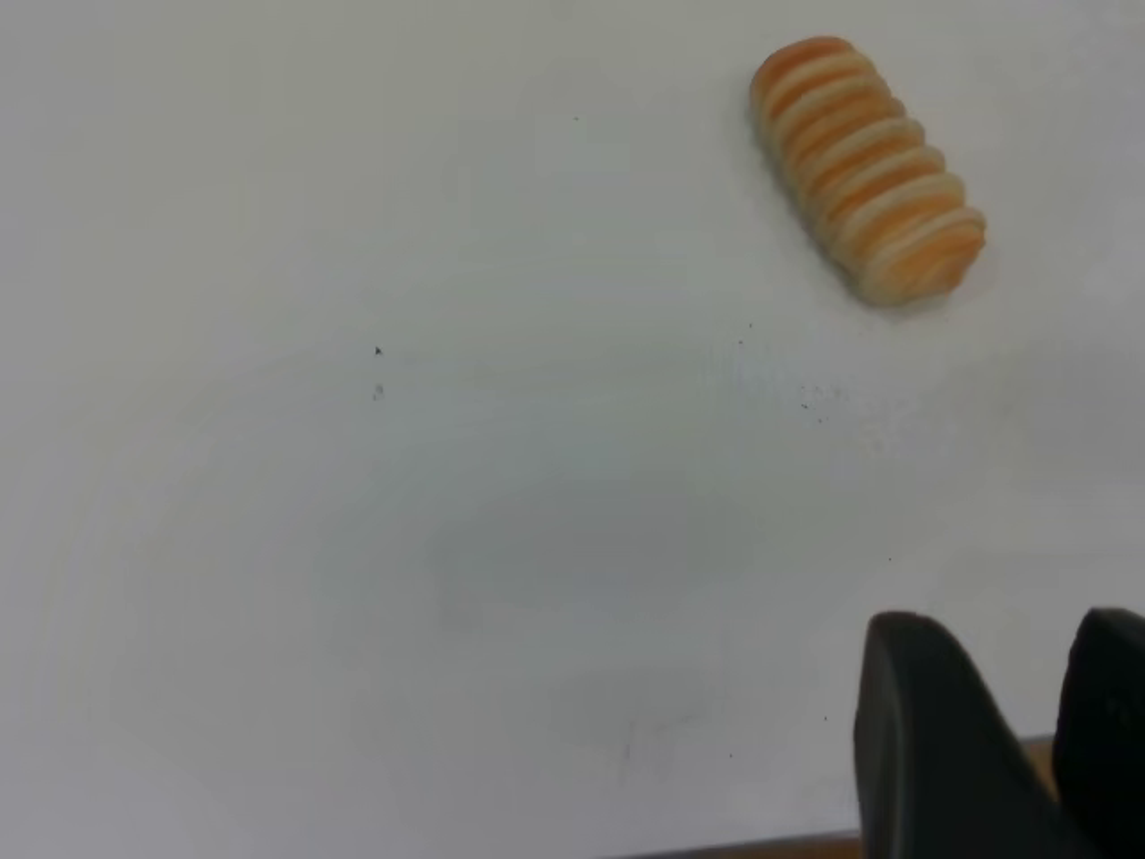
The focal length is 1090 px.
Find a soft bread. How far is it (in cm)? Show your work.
Pixel: (868, 169)
Edge pixels: (772, 56), (949, 293)
Size in the image = sqrt((949 - 772)^2 + (293 - 56)^2) = 296 px
Real size ≈ 14.3 cm
Depth = focal length * real size / size in the image = 1090 * 14.3 / 296 = 52.7 cm
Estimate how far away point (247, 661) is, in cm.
43.8
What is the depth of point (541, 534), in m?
0.456
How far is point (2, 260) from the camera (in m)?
0.533
